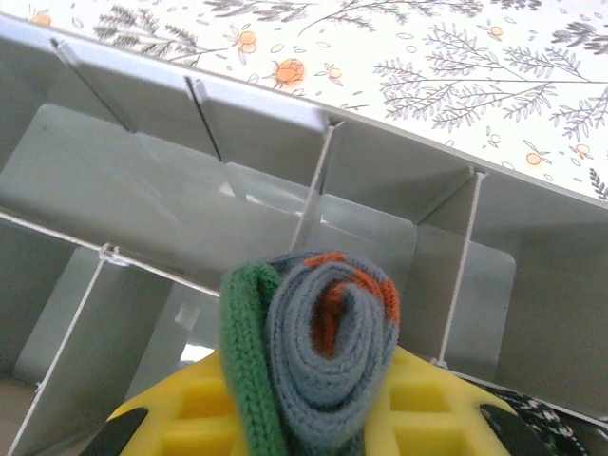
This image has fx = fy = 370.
What is the distance between the camera and the grey compartment tray @ x=399, y=166?
around 0.165 m
What is the distance between the camera and the surface at x=270, y=180?
around 0.221 m
What is the distance between the camera and the surface at x=419, y=275?
around 0.186 m
